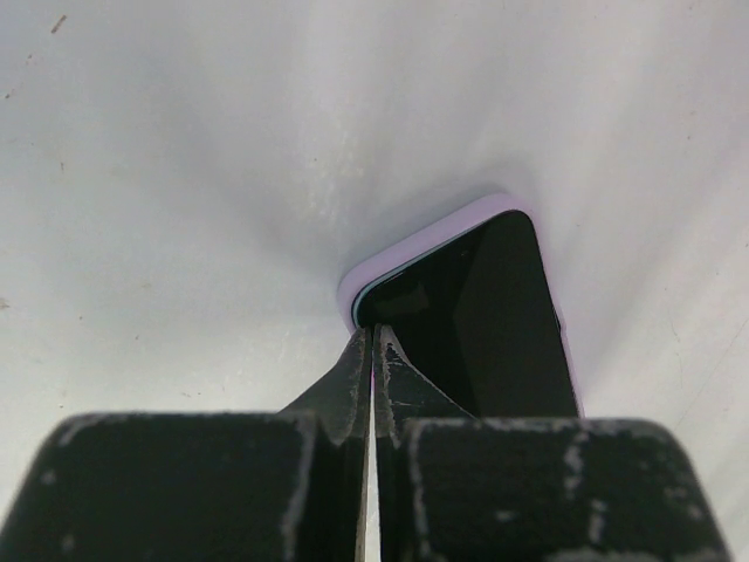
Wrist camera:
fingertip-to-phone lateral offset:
Right 3.1 centimetres
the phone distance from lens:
16.0 centimetres
